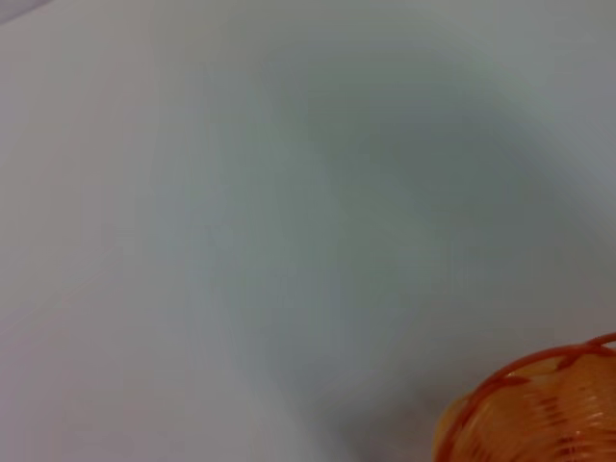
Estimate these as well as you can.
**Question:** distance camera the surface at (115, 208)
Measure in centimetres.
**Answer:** I'd estimate 24.2 cm.

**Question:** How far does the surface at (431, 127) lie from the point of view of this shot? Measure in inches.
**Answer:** Depth: 10.5 in.

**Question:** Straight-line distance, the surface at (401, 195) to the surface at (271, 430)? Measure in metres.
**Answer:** Roughly 0.110 m.

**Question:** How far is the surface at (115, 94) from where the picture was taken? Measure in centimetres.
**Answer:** I'd say 26.5 cm.

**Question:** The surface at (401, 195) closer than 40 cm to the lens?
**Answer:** Yes.

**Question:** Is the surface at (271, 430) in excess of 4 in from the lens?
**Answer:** Yes.

